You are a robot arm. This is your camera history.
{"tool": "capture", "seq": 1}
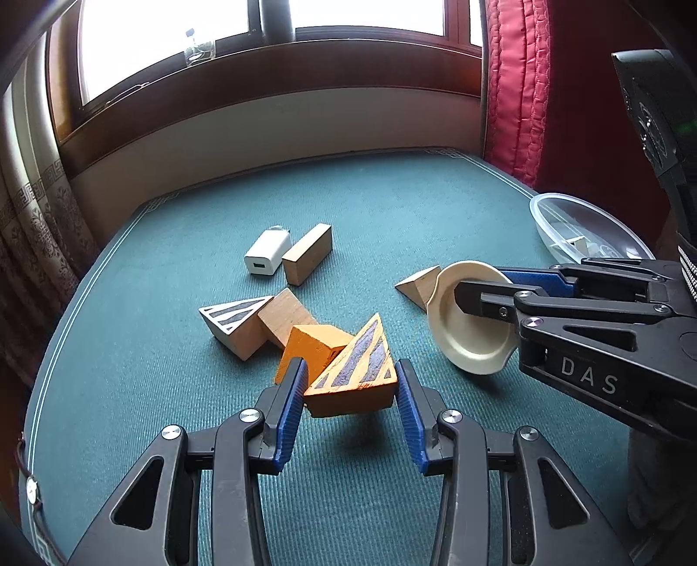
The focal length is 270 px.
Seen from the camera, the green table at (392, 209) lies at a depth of 12.4 inches.
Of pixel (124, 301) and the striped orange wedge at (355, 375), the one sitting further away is pixel (124, 301).
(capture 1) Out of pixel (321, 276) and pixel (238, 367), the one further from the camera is pixel (321, 276).
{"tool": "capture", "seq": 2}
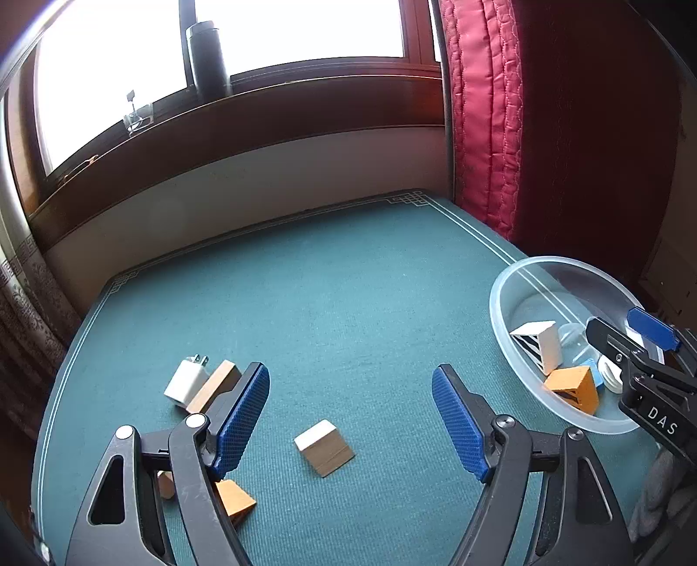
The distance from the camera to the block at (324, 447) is 6.3 inches.
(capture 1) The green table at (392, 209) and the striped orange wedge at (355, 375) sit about 9.9 inches from each other.
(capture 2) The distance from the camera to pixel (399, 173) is 20.4 inches.
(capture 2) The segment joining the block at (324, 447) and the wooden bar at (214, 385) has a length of 4.1 inches.
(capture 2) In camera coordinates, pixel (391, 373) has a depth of 8.6 inches.
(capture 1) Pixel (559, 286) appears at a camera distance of 4.2 inches.
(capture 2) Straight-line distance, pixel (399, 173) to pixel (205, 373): 19.9 inches.
